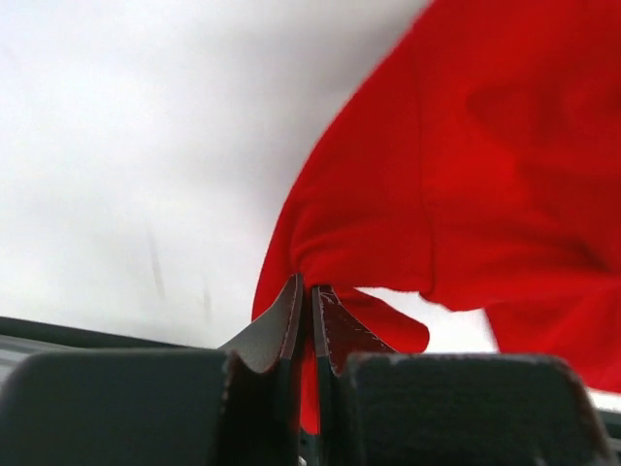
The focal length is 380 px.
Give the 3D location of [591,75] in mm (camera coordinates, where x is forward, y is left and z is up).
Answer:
(158, -117, 69)

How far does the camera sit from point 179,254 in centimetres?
30.6

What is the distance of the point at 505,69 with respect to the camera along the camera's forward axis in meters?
0.164

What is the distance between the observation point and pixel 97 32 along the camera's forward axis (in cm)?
26.4

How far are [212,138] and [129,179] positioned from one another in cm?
8.5

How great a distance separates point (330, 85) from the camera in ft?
0.745

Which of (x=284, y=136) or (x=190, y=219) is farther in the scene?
(x=190, y=219)

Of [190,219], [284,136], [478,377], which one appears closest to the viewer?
[478,377]

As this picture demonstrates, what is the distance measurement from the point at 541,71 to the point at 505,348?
0.483ft

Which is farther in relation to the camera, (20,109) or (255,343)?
(20,109)

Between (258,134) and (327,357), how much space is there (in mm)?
204

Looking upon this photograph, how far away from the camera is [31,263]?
0.370 m

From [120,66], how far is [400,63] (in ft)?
0.665

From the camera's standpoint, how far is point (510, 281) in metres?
0.191

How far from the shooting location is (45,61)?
0.938ft

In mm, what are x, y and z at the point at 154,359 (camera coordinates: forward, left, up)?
(33, 14, -11)

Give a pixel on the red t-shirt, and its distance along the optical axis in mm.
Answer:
(466,155), 180 mm

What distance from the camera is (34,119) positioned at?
309mm
